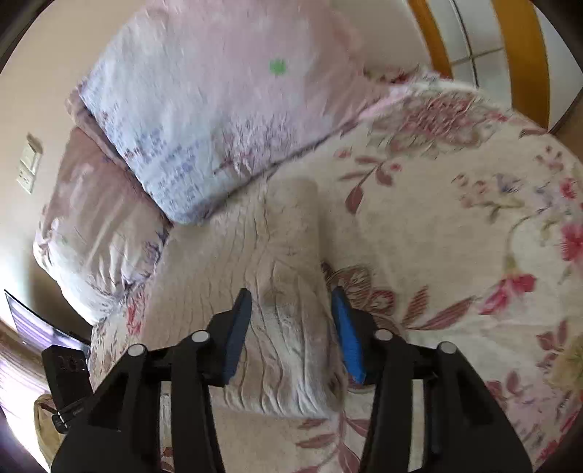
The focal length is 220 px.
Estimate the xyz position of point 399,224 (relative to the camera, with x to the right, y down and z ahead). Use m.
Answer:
(0.092, -0.011, 0.174)

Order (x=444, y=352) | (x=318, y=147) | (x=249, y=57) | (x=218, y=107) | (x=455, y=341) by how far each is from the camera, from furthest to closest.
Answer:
(x=318, y=147)
(x=218, y=107)
(x=249, y=57)
(x=455, y=341)
(x=444, y=352)

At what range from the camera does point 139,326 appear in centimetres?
31.4

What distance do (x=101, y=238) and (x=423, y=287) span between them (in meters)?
0.496

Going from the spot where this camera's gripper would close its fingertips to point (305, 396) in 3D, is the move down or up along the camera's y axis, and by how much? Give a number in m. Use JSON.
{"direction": "down", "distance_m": 0.050}

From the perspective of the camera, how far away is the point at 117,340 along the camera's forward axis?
36.0 centimetres

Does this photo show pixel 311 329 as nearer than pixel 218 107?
Yes

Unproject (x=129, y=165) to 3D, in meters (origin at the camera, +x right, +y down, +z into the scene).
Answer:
(-0.279, -0.123, 0.299)

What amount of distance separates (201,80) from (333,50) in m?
0.179

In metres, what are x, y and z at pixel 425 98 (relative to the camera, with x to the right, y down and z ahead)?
(0.198, -0.204, 0.240)

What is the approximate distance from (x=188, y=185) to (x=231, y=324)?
0.289m

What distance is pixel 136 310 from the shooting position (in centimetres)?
35.6

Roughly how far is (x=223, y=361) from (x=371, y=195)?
19.2cm

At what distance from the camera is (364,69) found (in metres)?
0.299

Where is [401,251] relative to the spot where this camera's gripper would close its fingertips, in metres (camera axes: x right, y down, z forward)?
(0.086, -0.025, 0.032)

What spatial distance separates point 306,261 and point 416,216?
10.1 centimetres

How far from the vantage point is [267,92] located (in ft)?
0.778

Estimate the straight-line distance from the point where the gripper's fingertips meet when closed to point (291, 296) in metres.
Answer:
0.009

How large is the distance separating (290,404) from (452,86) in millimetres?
430

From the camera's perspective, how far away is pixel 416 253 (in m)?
0.153

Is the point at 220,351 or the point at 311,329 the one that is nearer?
the point at 220,351

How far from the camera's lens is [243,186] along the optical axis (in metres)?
0.357

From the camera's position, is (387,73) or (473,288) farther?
(387,73)

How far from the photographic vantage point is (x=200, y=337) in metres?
0.075

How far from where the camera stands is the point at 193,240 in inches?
12.26

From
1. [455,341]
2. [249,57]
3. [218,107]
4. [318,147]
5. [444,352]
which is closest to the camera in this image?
[444,352]

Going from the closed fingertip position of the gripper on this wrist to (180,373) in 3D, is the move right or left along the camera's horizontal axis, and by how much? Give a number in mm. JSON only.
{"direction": "left", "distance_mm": 37}
